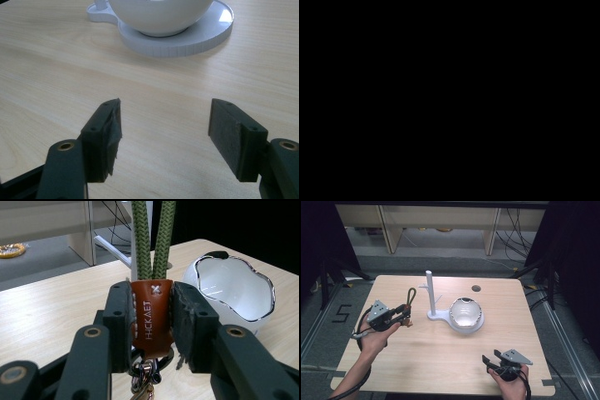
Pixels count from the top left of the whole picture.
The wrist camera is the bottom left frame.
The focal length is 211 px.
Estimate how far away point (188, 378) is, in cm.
27.7
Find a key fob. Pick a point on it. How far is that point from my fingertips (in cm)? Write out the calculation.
Where the fingertips would meet: at (153, 297), depth: about 11.4 cm
Key fob: at (152, 315), depth: about 9.8 cm
Forward = object depth - fingertip depth = 9.8 - 11.4 = -1.6 cm
Right of the fingertips: about -0.2 cm
Down from the fingertips: about 0.7 cm
Straight-line distance = sqrt(forward^2 + right^2 + down^2) = sqrt((-1.6)^2 + (-0.2)^2 + 0.7^2) = 1.8 cm
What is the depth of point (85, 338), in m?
0.066
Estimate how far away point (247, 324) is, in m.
0.267
